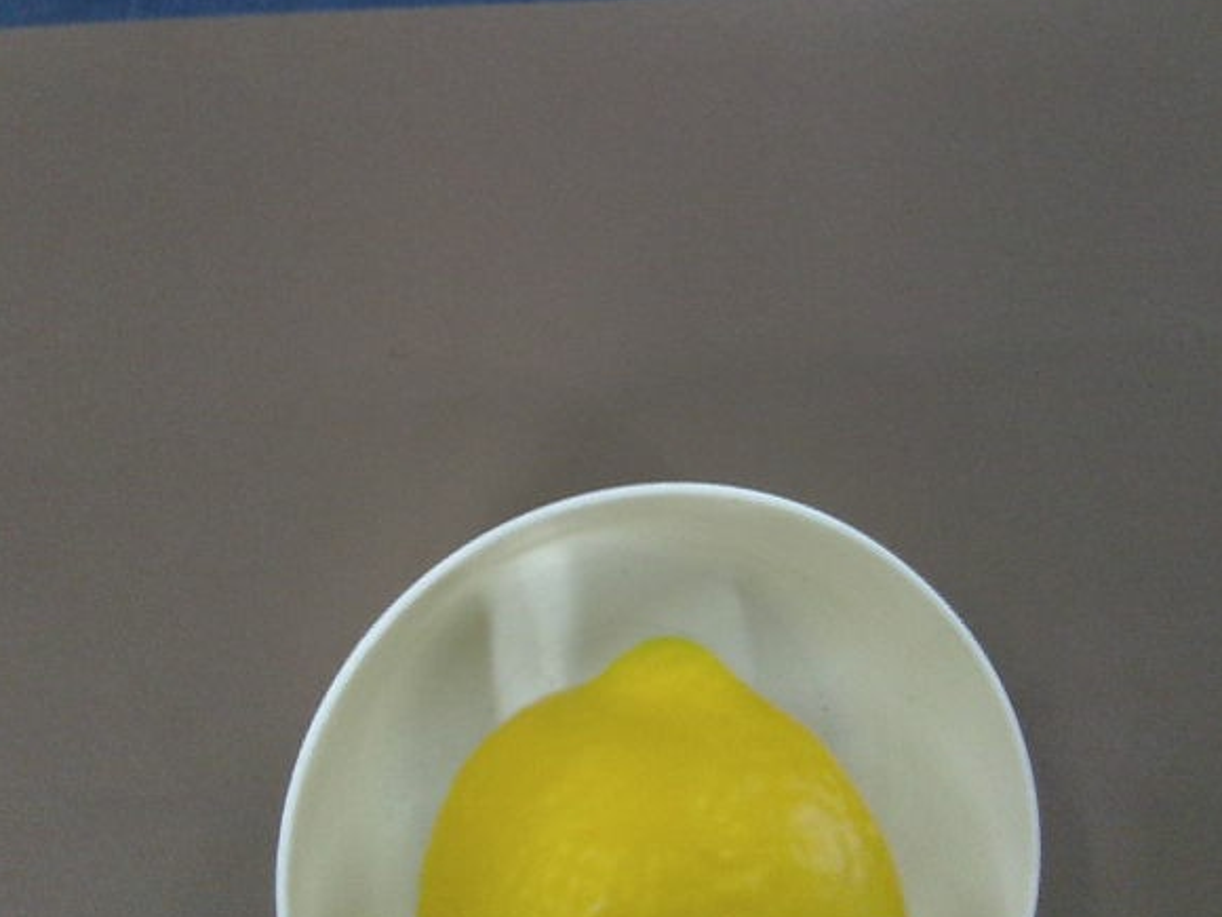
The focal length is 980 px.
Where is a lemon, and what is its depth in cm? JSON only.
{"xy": [654, 806], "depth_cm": 14.7}
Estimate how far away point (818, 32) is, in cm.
20.0
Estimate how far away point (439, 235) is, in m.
0.193
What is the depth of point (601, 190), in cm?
19.6
